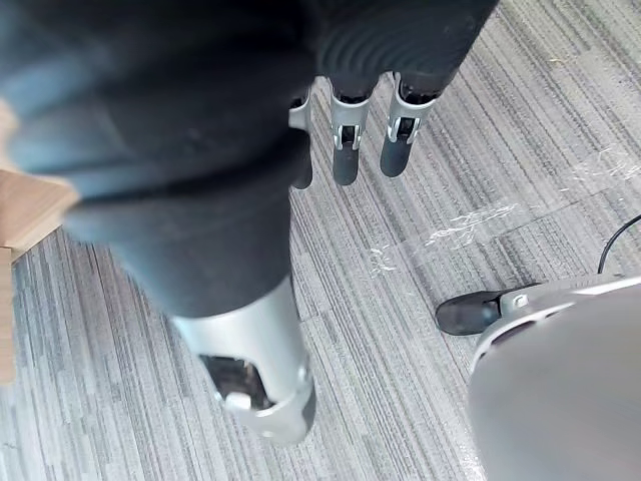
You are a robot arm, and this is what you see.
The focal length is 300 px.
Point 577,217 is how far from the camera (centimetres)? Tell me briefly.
From the viewpoint of this photo, point 577,217 is 50.2 centimetres away.
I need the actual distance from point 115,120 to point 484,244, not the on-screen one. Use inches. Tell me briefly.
The real-world distance between point 115,120 and point 484,244 is approximately 23.9 inches.
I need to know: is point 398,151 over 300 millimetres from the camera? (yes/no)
No.
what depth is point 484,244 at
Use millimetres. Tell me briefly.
The depth of point 484,244 is 546 millimetres.
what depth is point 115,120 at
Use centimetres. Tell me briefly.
The camera is separated from point 115,120 by 4.3 centimetres.
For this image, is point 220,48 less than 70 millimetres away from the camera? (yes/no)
Yes.
